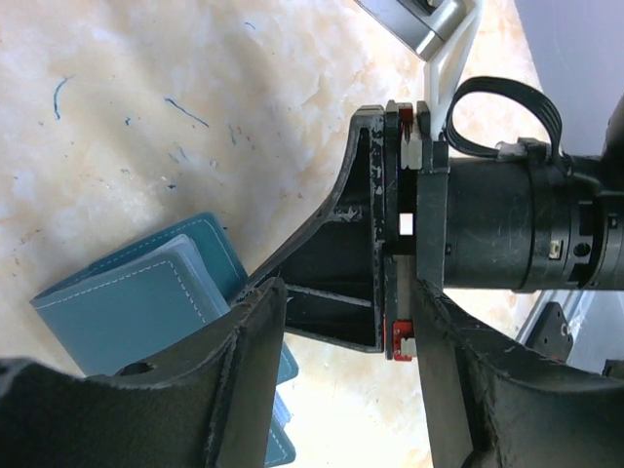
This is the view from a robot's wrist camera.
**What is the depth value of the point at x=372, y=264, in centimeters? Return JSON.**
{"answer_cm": 16.6}

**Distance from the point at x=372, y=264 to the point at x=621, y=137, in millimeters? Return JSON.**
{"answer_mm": 95}

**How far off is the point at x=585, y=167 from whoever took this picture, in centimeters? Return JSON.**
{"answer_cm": 15.0}

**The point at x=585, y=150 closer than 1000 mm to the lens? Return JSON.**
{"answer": true}

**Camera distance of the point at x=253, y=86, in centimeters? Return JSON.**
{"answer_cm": 24.3}

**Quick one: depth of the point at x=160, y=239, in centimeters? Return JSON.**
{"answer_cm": 19.6}

